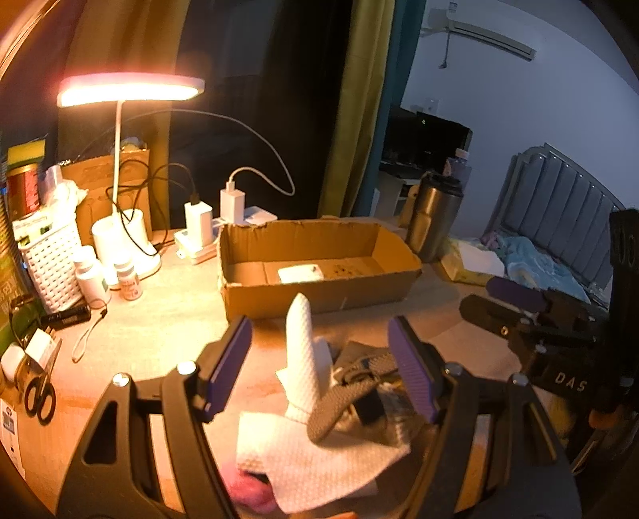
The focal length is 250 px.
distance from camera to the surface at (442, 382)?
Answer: 0.068m
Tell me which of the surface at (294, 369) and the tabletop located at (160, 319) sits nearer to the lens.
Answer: the surface at (294, 369)
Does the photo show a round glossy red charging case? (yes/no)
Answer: no
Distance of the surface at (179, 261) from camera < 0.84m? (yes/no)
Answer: yes
